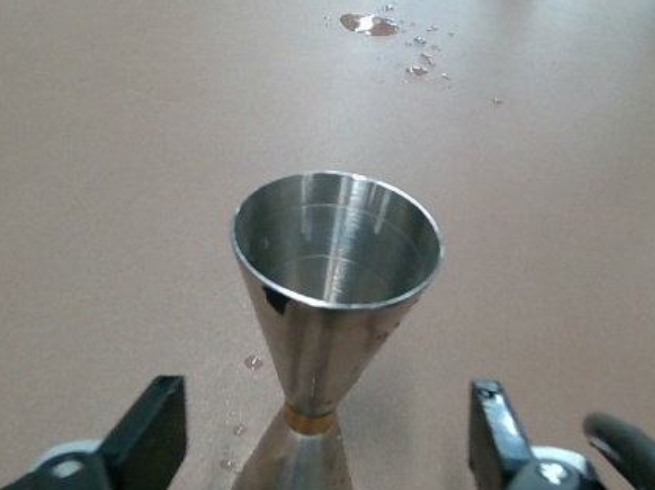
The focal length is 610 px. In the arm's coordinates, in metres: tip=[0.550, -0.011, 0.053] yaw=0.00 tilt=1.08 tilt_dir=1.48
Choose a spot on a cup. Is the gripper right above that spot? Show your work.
Cup: pixel (326, 340)
Where the gripper would land: (324, 433)
Offset right in the image ≈ -0.005 m
Offset up in the image ≈ -0.018 m, ignoring height (the point only appears above the landing spot because of the viewpoint)
Image right, in the arm's axes = (cos(yaw), sin(yaw)) = (cos(0.00), sin(0.00)) = (1.000, 0.000)
Image up, in the arm's axes = (-sin(yaw), cos(yaw)) = (0.000, 1.000)
Move = offset right × image right + offset up × image up = -0.005 × (1.000, 0.000) + (-0.018) × (0.000, 1.000) = (-0.005, -0.018) m
New position = tip + move = (0.550, -0.011) + (-0.005, -0.018) = (0.545, -0.029) m
Distance to move = √((-0.005)² + (-0.018)²) = 0.019 m
Lined up (within 0.02 m)? 0.019 < 0.02, so yes
